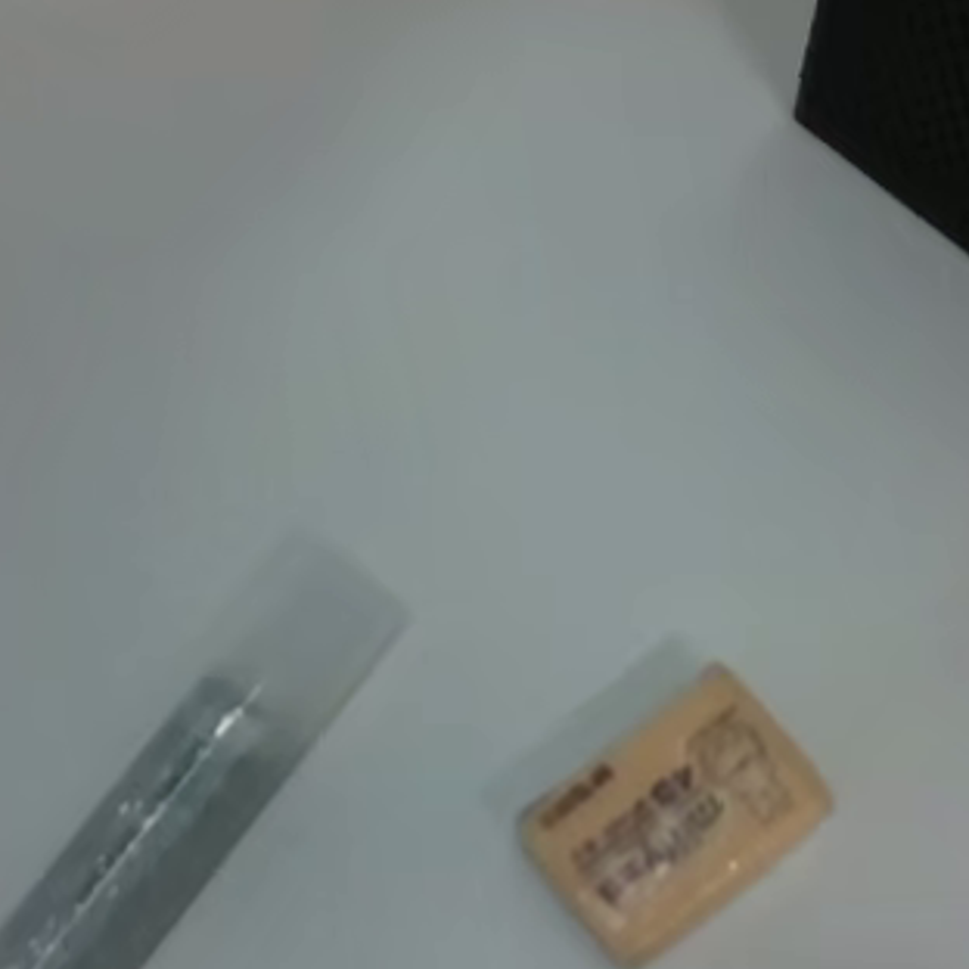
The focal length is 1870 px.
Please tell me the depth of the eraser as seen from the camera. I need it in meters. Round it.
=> 0.22
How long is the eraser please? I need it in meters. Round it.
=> 0.03
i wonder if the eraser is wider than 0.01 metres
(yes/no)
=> yes
